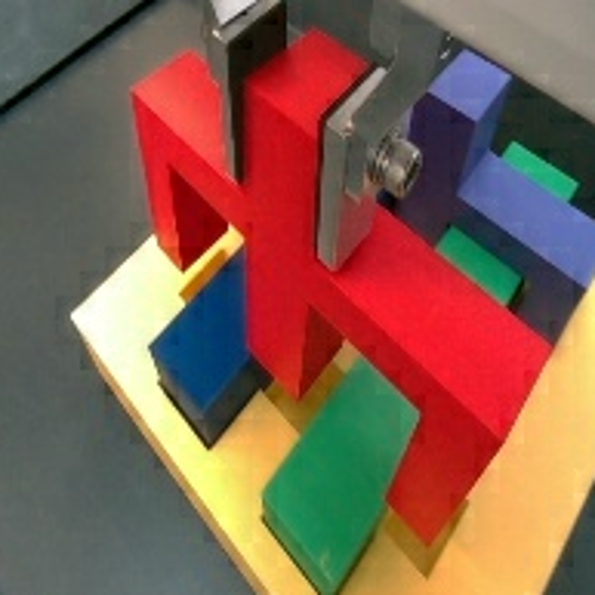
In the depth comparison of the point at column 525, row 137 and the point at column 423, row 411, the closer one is the point at column 423, row 411.
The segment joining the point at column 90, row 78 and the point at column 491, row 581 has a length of 42cm.
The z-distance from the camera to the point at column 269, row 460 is 22cm.
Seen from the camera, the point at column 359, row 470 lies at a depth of 19cm.
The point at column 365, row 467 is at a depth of 19cm.
